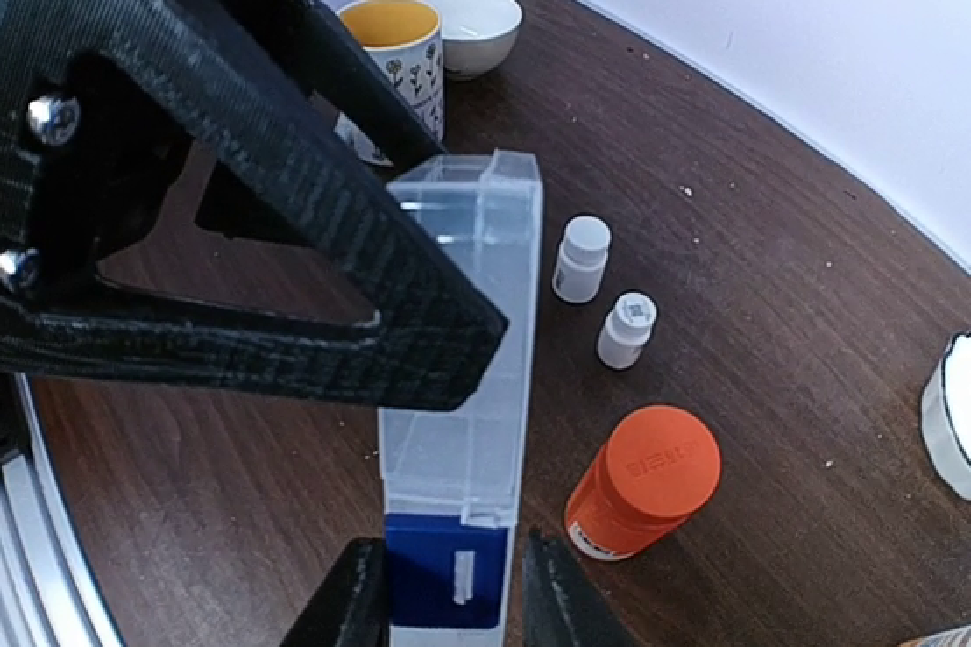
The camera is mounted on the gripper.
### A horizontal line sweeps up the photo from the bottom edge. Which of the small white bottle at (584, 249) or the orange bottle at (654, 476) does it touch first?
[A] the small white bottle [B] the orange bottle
B

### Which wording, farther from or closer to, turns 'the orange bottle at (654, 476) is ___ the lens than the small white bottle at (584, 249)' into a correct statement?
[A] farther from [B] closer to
B

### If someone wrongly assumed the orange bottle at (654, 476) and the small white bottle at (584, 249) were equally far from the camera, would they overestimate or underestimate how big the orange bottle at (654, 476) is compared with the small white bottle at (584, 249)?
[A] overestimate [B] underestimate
A

